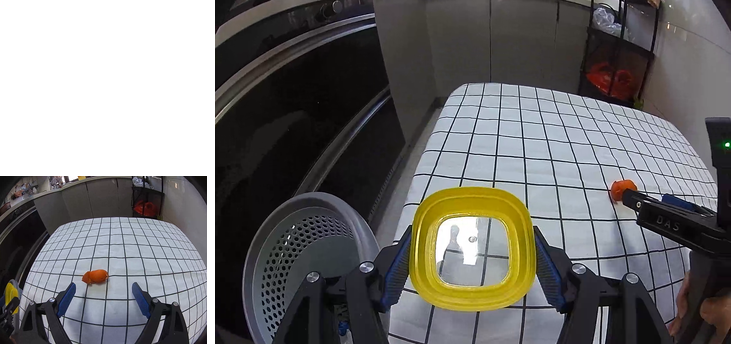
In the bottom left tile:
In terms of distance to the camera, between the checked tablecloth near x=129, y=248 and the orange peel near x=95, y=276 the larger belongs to the checked tablecloth.
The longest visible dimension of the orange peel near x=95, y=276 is 4.9 centimetres.
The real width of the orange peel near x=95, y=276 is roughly 2.5 centimetres.
